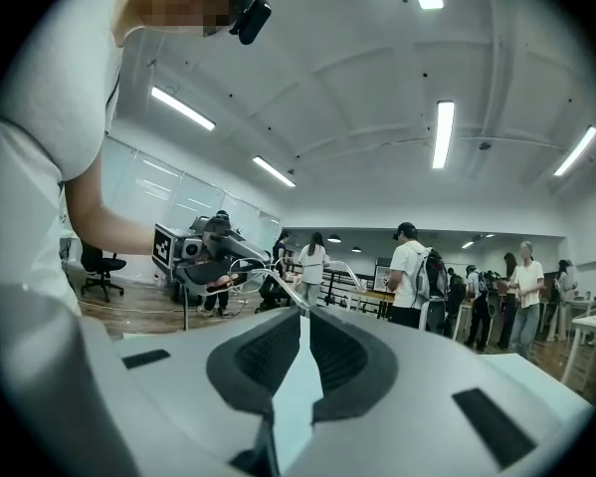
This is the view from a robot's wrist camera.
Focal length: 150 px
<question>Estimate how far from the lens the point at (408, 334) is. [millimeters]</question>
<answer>51 mm</answer>
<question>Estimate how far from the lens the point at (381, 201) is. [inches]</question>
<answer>130.4 in</answer>
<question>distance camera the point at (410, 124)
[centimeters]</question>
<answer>189.5 cm</answer>
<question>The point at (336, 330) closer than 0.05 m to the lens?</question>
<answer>no</answer>
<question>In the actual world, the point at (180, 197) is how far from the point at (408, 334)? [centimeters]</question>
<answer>418.6 cm</answer>
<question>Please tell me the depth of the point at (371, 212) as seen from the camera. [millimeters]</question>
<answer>3454 mm</answer>
